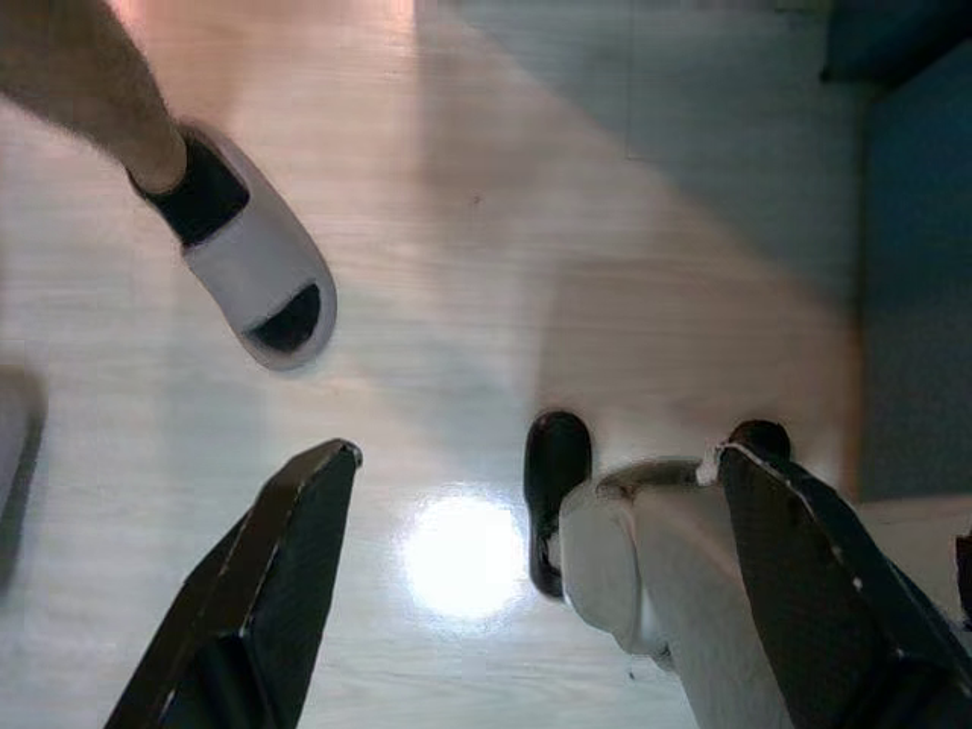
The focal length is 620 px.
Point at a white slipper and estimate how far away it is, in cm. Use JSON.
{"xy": [261, 258], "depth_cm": 56.4}
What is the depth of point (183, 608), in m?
0.069
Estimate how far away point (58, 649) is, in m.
0.616
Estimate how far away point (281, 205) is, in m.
0.603
